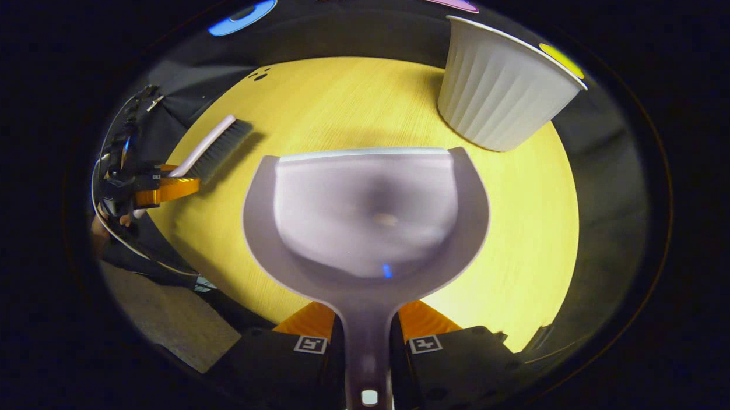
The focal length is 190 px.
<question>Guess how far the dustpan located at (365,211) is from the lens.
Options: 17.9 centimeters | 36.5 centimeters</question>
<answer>17.9 centimeters</answer>
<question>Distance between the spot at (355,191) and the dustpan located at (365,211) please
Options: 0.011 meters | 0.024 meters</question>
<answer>0.024 meters</answer>
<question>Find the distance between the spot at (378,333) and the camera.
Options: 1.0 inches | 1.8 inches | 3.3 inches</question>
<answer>3.3 inches</answer>
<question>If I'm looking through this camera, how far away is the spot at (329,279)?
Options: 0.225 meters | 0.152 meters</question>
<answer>0.152 meters</answer>
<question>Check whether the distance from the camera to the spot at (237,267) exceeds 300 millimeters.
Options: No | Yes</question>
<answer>No</answer>
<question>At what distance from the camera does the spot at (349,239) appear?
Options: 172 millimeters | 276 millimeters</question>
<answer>172 millimeters</answer>
